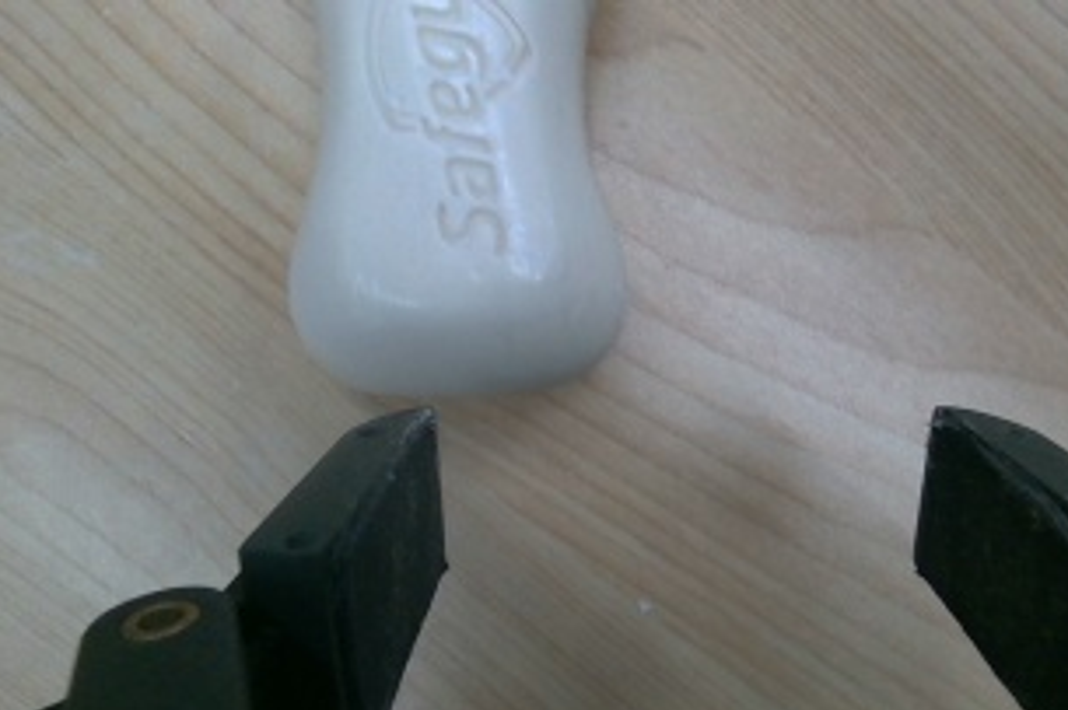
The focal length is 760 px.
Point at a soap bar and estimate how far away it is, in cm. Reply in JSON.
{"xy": [456, 271], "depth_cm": 10.4}
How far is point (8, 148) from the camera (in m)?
0.132
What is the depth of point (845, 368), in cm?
13.6
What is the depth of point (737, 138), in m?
0.135
